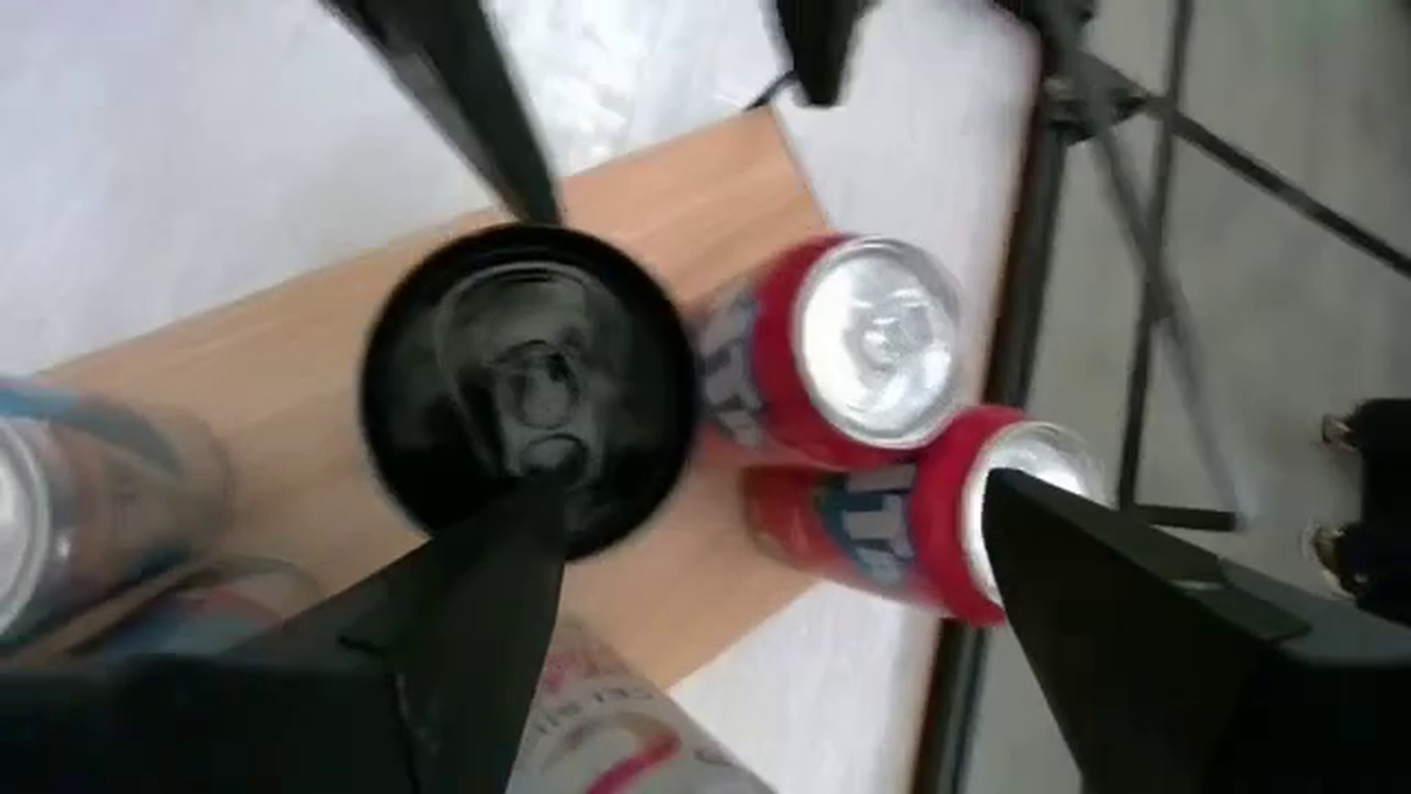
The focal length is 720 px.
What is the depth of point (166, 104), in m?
0.262
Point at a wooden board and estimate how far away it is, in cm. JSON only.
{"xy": [697, 201], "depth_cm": 29.4}
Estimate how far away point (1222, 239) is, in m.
1.879
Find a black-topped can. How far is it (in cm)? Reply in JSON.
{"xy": [525, 365], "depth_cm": 11.5}
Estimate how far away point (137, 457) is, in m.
0.145
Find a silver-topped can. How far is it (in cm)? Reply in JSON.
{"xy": [115, 470], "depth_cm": 13.1}
